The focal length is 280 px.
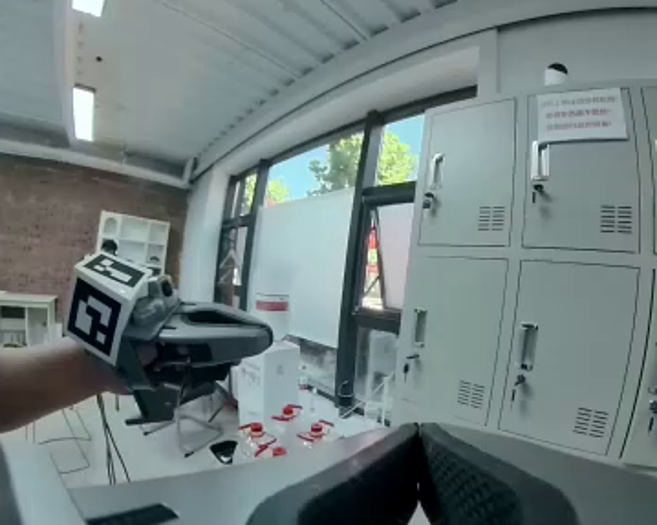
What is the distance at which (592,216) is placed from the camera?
421 millimetres

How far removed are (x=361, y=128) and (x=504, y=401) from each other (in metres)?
2.336

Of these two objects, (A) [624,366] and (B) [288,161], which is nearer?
(A) [624,366]

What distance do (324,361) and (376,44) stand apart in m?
2.472

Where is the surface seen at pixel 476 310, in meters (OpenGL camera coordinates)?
(0.362, -0.118, -0.609)

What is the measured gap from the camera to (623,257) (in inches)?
14.13

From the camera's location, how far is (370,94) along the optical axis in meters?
1.910

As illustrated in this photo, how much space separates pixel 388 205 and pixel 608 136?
5.157ft

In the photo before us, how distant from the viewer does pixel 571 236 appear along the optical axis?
0.452 metres

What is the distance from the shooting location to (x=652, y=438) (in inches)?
9.36

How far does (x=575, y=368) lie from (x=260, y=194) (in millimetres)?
3675

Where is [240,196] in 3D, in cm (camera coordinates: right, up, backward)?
(-131.0, 96.1, -419.4)

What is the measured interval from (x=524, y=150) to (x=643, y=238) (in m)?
0.362

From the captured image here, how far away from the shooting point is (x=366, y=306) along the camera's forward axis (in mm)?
2091

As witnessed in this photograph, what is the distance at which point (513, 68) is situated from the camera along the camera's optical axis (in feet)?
3.406

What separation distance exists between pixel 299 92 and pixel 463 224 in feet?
7.570

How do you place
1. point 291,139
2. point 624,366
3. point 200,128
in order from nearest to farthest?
1. point 624,366
2. point 291,139
3. point 200,128

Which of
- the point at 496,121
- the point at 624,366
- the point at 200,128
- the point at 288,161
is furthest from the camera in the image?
the point at 200,128

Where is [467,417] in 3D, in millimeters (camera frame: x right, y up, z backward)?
(337, -406, -582)

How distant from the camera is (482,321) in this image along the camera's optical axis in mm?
594

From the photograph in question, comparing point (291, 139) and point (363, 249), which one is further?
point (291, 139)

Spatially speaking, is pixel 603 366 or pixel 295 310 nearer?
pixel 603 366

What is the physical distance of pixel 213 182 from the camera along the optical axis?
4333mm
